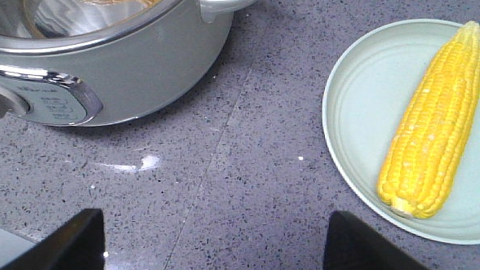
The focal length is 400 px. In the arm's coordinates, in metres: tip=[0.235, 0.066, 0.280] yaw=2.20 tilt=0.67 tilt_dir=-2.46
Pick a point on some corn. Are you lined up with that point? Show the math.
Corn: pixel (428, 143)
Where the gripper would land, going straight down: (227, 257)
Error right in the image ≈ 0.151 m
Error up in the image ≈ 0.085 m
Image right, in the arm's axes = (cos(yaw), sin(yaw)) = (cos(2.20), sin(2.20)) = (-0.589, 0.808)
Image up, in the arm's axes = (-sin(yaw), cos(yaw)) = (-0.808, -0.589)
Move = error right · image right + error up · image up = 0.151 · (-0.589, 0.808) + 0.085 · (-0.808, -0.589) = (-0.158, 0.072) m
Target = tip + move = (0.235, 0.066) + (-0.158, 0.072) = (0.077, 0.138) m
Distance to move = √((-0.158)² + 0.072²) = 0.174 m
Lined up (within 0.02 m)? 0.174 ≥ 0.02, so no
